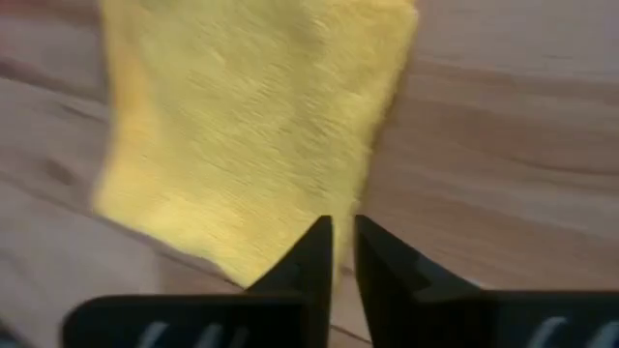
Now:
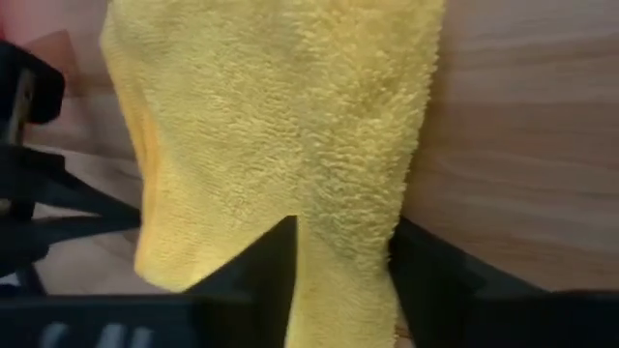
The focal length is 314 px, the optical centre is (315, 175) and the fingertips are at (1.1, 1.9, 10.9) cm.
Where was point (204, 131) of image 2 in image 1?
[196, 82]
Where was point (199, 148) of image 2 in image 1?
[186, 96]
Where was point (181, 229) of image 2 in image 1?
[147, 168]
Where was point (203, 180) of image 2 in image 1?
[184, 125]
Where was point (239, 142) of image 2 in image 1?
[230, 96]
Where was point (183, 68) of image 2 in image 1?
[186, 21]
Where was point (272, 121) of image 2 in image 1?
[268, 83]
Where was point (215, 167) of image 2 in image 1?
[199, 115]
